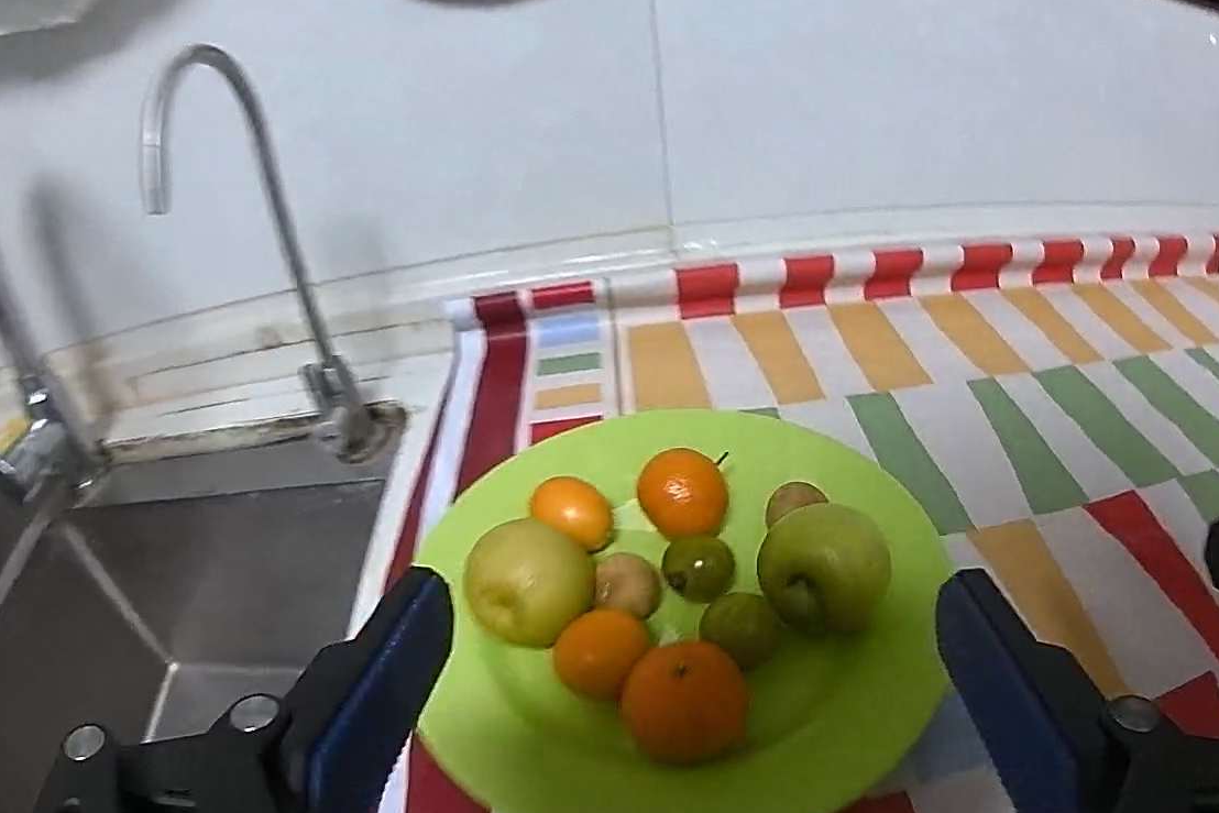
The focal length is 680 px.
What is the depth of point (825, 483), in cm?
30.1
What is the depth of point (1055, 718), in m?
0.069
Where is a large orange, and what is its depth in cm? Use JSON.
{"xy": [683, 699], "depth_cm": 19.3}
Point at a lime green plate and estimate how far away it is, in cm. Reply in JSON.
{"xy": [591, 809], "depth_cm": 18.1}
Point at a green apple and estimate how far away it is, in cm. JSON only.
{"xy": [822, 569], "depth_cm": 22.5}
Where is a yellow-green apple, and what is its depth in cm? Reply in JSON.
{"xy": [530, 578], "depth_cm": 22.9}
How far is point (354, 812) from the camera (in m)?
0.066
